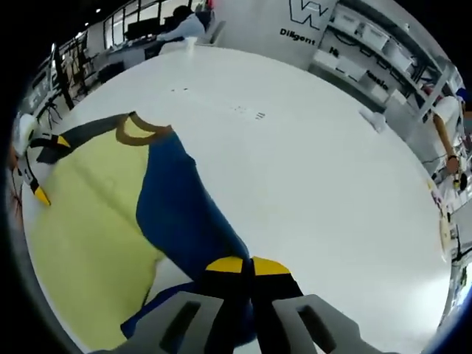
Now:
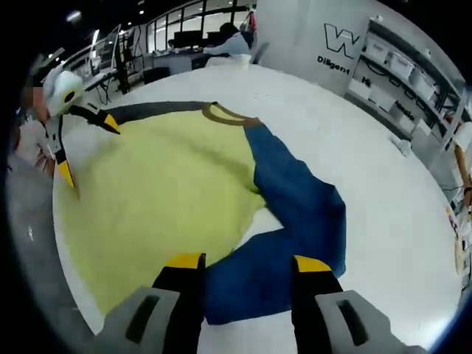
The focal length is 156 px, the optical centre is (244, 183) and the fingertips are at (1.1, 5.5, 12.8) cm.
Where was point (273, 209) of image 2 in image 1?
[175, 262]
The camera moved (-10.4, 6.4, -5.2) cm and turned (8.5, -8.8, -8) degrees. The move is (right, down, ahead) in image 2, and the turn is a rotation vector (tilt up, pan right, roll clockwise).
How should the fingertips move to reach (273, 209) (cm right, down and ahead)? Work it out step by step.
Match in image 1: (175, 262)
Lens distortion: too large to triangulate
Estimated depth ≈ 18.9 cm
Right of the camera = (x - centre x) · depth / focal length = (273 - 244) · 18.9 / 156 = 3.5 cm
Down from the camera = (y - centre y) · depth / focal length = (209 - 183) · 18.9 / 156 = 3.1 cm
From the fingertips = (right, down, depth) - fingertips = (3.5, 3.1, 18.9) - (1.1, 5.5, 12.8) = (2.4, -2.4, 6.1) cm
Would the fingertips close on that exact spot? no
